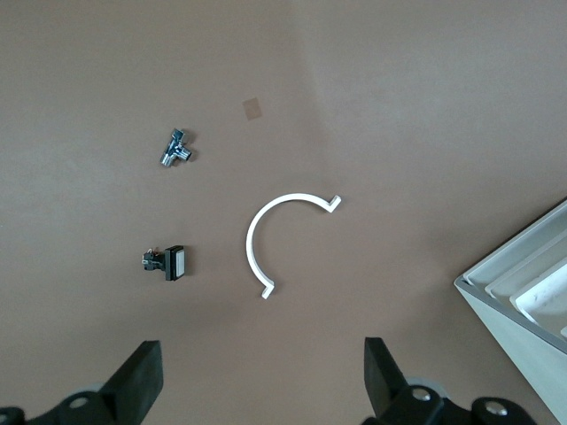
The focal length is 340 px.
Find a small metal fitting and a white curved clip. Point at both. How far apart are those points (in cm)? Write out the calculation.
Small metal fitting: at (175, 150), depth ≈ 51.8 cm
White curved clip: at (330, 207), depth ≈ 52.8 cm
Offset in the image plane ≈ 24.9 cm
Depth offset = 52.8 - 51.8 = 1.0 cm
Straight-line distance = √(offset in the image plane² + depth offset²) = √(24.9² + 1.0²) = 24.9 cm
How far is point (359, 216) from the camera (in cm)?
55.0
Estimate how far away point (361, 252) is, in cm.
55.7
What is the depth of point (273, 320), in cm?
56.7
